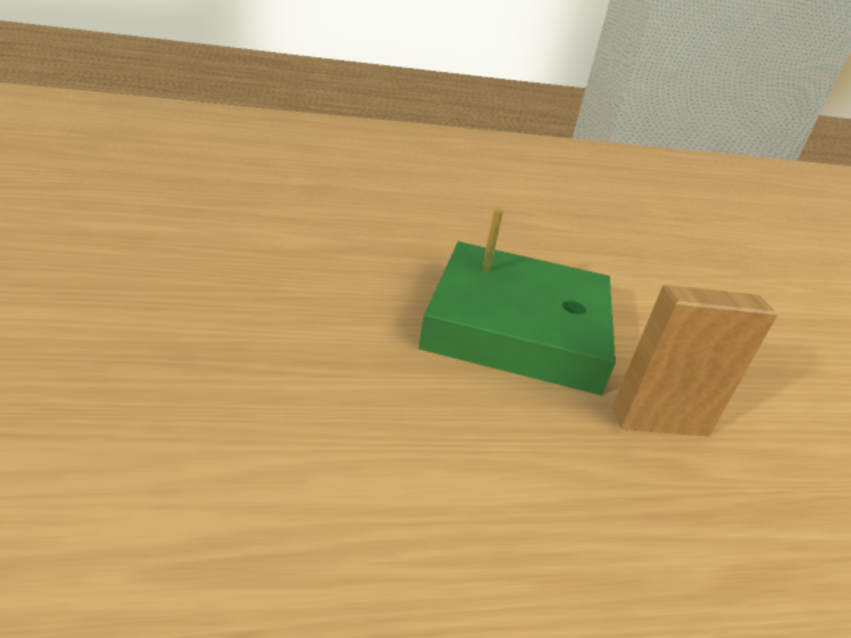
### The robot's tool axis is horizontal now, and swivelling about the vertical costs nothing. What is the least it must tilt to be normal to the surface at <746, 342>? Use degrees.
0 deg

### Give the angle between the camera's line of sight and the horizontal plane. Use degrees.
33 deg

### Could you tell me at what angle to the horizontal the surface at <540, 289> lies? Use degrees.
0 deg

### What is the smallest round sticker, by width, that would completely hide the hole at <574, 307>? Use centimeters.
1.1 cm

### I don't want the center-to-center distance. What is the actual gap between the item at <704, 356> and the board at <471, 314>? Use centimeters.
0.7 cm

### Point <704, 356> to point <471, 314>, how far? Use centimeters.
8.7 cm

